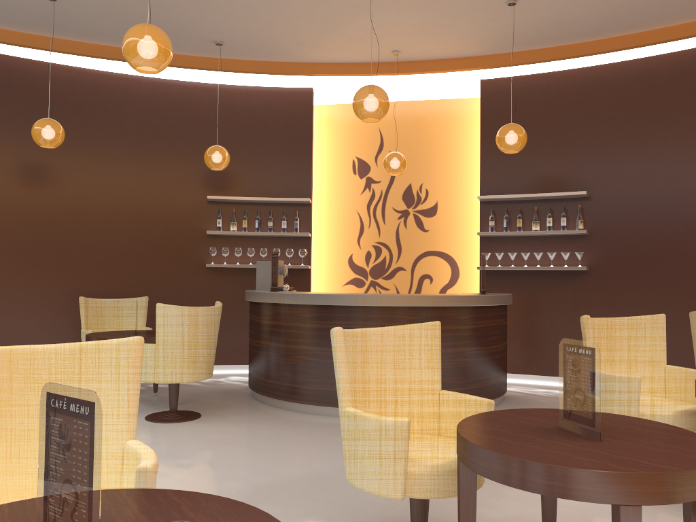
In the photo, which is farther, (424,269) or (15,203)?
(424,269)

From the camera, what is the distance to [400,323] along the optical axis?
5.34 meters

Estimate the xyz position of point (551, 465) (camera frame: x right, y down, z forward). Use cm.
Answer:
(60, 61, 179)

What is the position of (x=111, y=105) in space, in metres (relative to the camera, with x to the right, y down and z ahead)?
(-2.95, -1.94, 7.54)

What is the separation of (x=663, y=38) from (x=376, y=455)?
6156 millimetres

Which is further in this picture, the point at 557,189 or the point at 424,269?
the point at 424,269

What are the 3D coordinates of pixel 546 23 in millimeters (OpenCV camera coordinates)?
(2124, -2546, 6461)

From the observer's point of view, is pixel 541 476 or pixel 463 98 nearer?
pixel 541 476

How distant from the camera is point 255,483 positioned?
360 centimetres

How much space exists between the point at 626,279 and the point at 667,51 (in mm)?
2641

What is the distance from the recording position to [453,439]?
9.47 feet

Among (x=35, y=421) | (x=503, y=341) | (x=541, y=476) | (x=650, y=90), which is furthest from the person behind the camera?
(x=650, y=90)

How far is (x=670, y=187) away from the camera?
666cm

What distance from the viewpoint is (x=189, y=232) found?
25.7 feet

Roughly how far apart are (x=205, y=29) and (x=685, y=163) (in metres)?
5.49

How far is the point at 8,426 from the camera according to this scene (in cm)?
199

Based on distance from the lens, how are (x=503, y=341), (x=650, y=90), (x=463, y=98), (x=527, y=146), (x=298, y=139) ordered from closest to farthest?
(x=503, y=341)
(x=650, y=90)
(x=527, y=146)
(x=298, y=139)
(x=463, y=98)

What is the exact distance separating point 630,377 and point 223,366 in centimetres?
555

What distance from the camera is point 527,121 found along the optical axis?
745 cm

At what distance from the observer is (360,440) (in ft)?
8.14

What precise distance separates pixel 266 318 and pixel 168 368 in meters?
1.18

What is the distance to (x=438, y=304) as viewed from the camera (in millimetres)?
5364

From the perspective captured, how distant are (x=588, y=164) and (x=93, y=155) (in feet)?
19.7
